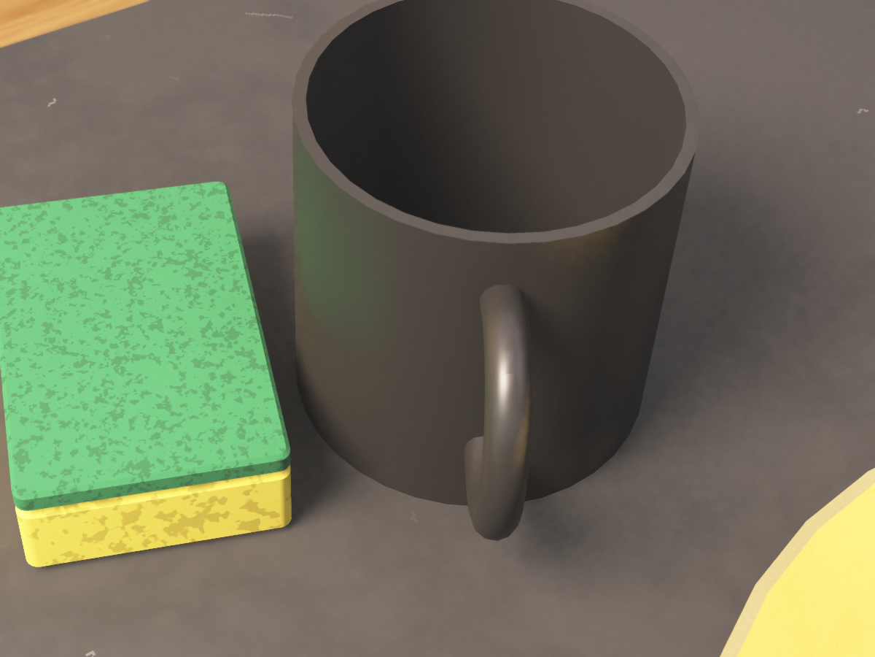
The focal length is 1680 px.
The distance from the sponge at (x=135, y=376) to the mug at (x=429, y=292) is 8.0 centimeters.
From the lens, the mug at (x=429, y=292) is about 35.7 centimeters away.
Taking depth into account, point (x=809, y=510) and point (x=576, y=592) are 6.5 centimeters apart.
Of point (x=733, y=332) and the sponge at (x=135, y=376), the lower depth value goes to the sponge at (x=135, y=376).
The vector from point (x=733, y=332) to point (x=196, y=398) has a length of 15.0 centimeters.
